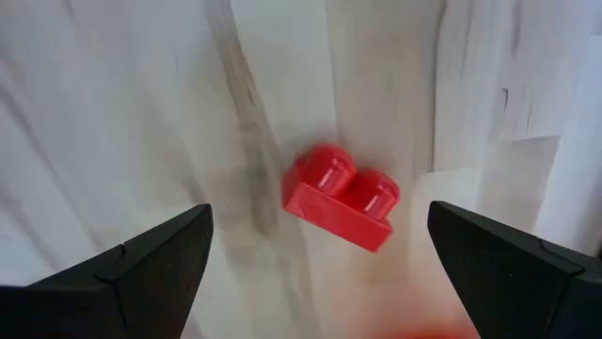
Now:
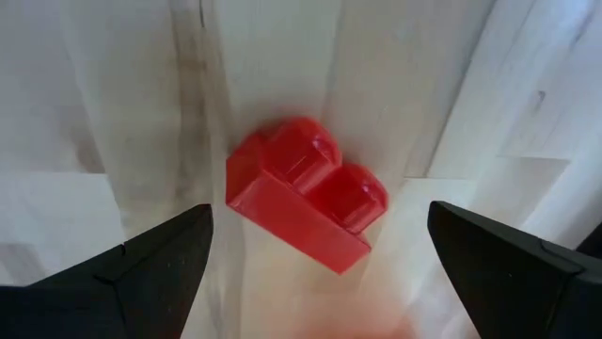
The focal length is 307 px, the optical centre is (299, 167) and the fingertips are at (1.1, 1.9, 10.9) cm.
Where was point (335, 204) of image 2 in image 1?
[359, 201]
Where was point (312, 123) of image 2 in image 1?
[331, 147]
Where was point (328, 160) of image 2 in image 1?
[343, 168]
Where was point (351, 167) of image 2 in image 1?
[366, 172]
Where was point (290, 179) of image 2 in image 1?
[322, 187]
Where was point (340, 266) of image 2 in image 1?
[373, 246]
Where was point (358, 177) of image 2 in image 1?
[373, 179]
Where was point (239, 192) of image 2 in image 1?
[288, 201]
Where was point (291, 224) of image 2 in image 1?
[327, 216]
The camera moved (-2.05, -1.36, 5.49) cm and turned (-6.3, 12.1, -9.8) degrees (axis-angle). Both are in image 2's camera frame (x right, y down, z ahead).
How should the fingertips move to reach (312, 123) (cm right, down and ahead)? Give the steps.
Same point in image 1: (331, 147)
Lens distortion: small
With the camera's turn undone = (331, 147) rotated by (6.3, -12.1, 9.8) degrees = (272, 113)
Parallax in x = 272 − 312 = -40 px
Pixels from centre = 272 − 299 = -27 px
Depth = (focal length × move right − pixels from centre × move ahead) ÷ parallax = (307 × (-2.05) − (-27) × 5.49) ÷ (-40) = (-629.35 − (-148.23)) ÷ (-40) = -481.12 ÷ (-40) = 12.0 cm
Right of the camera = (x − centre x) × depth ÷ focal length = (312 − 299) × 12.0 ÷ 307 = 0.5 cm
Down from the camera = (y − centre y) × depth ÷ focal length = (123 − 167) × 12.0 ÷ 307 = -1.7 cm
From the fingertips = (right, down, depth) − fingertips = (0.5, -1.7, 12.0) − (1.1, 1.9, 10.9) = (-0.6, -3.6, 1.1) cm
Would the fingertips close on that exact spot? no
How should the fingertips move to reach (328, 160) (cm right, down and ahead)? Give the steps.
Same point in image 1: (343, 168)
Lens distortion: small
With the camera's turn undone = (343, 168) rotated by (6.3, -12.1, 9.8) degrees = (280, 136)
Parallax in x = 280 − 328 = -48 px
Pixels from centre = 280 − 299 = -19 px
Depth = (focal length × move right − pixels from centre × move ahead) ÷ parallax = (307 × (-2.05) − (-19) × 5.49) ÷ (-48) = (-629.35 − (-104.31)) ÷ (-48) = -525.04 ÷ (-48) = 10.9 cm
Right of the camera = (x − centre x) × depth ÷ focal length = (328 − 299) × 10.9 ÷ 307 = 1.0 cm
Down from the camera = (y − centre y) × depth ÷ focal length = (160 − 167) × 10.9 ÷ 307 = -0.2 cm
From the fingertips = (right, down, depth) − fingertips = (1.0, -0.2, 10.9) − (1.1, 1.9, 10.9) = (-0.1, -2.1, 0.0) cm
Would the fingertips close on that exact spot? no
